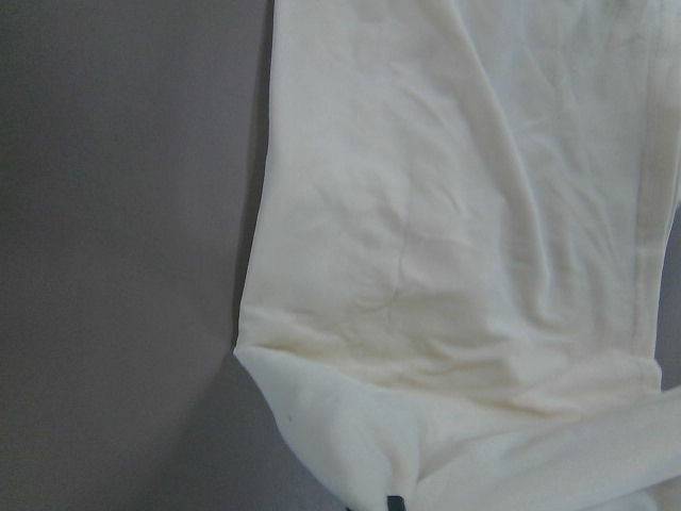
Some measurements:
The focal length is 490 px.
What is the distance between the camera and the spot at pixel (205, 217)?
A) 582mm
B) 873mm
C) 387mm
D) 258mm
D) 258mm
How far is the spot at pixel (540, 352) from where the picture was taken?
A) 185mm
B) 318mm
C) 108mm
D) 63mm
B) 318mm
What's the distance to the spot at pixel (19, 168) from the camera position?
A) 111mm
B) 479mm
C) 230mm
C) 230mm
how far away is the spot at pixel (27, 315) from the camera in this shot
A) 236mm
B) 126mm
A) 236mm
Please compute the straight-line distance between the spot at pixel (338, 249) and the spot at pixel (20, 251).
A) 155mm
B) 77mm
A) 155mm
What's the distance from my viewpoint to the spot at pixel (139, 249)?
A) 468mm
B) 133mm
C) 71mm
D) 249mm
D) 249mm
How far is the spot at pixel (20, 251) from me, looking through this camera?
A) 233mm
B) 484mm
A) 233mm
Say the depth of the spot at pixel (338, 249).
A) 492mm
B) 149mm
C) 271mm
C) 271mm
